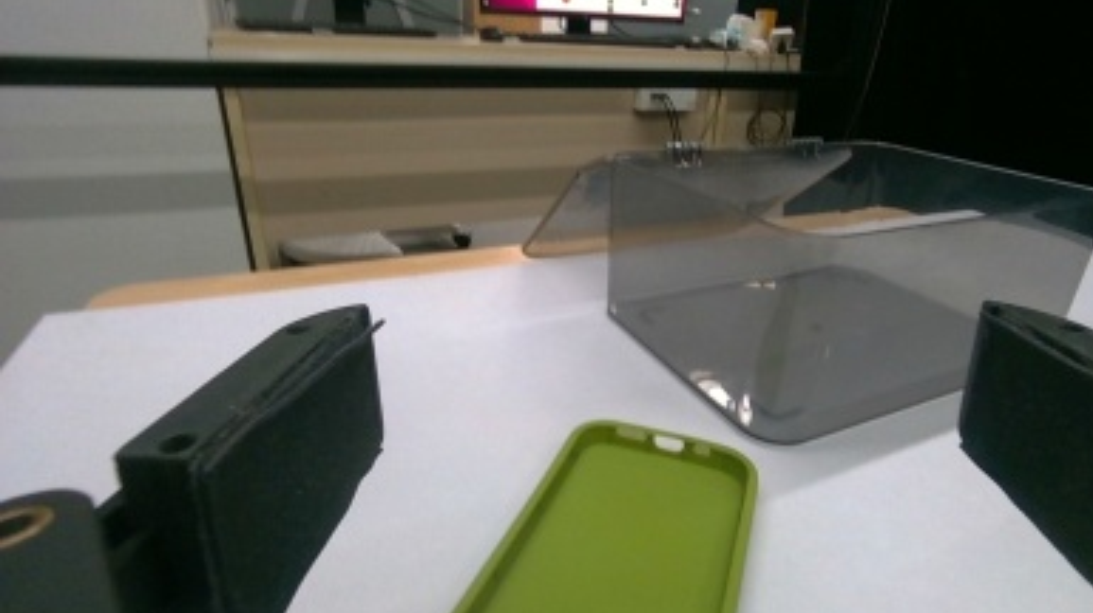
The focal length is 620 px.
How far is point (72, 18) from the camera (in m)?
1.036
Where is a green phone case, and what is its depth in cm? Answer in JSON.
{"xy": [620, 551], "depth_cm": 21.0}
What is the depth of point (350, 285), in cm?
41.1
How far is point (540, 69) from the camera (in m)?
1.141
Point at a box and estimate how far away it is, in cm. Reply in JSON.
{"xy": [813, 256], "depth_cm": 23.7}
